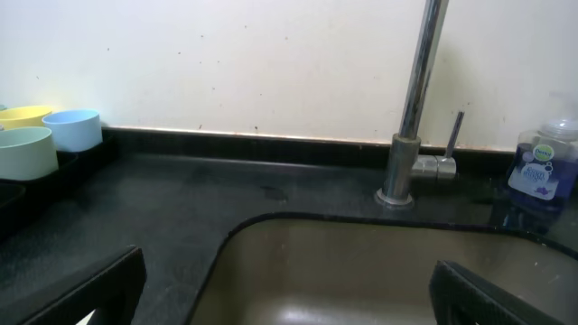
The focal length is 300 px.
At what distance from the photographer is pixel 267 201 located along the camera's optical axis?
0.435 metres

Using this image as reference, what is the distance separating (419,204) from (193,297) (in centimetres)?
33.5

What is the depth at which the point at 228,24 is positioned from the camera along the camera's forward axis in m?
0.455

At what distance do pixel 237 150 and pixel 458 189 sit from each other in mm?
380

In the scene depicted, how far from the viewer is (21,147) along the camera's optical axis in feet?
1.229

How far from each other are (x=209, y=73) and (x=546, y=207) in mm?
565

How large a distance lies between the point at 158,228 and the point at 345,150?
319 millimetres

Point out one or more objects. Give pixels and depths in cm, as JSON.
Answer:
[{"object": "blue soap bottle", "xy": [540, 167], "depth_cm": 43.2}, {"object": "faucet", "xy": [414, 107], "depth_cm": 38.2}]

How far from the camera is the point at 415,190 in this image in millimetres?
476

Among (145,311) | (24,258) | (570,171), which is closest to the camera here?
(145,311)

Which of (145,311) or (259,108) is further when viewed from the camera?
(259,108)

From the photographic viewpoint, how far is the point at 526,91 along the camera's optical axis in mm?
471

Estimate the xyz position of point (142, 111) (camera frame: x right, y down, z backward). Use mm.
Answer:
(-261, -96, -529)

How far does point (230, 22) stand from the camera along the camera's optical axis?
1.488ft

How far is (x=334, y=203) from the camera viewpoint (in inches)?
17.14

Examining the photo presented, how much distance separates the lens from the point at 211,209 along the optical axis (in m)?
0.413

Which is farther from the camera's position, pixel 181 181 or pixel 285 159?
pixel 285 159

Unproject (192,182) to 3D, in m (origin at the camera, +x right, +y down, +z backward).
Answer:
(-0.153, 0.029, -0.477)
